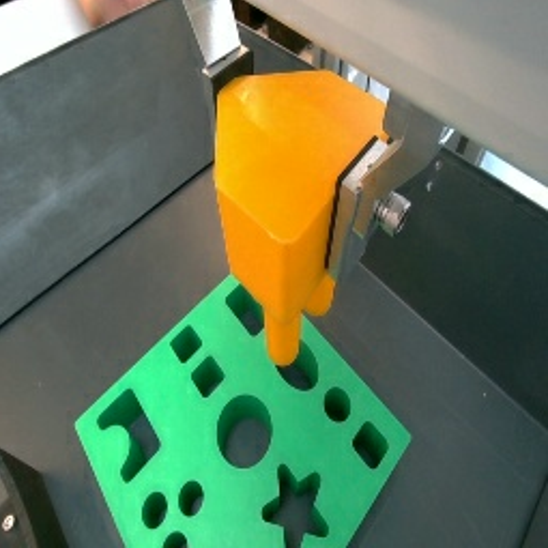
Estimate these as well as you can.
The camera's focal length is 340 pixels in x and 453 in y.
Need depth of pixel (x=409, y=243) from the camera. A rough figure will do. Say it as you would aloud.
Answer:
thirty-nine centimetres
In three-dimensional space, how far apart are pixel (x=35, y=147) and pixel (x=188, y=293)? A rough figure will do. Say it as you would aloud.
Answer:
twenty-four centimetres
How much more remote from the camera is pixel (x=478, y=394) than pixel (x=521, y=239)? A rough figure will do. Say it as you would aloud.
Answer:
eight centimetres
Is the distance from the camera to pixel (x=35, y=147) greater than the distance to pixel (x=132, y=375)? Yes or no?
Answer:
yes
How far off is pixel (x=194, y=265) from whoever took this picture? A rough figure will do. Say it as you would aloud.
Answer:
forty-seven centimetres
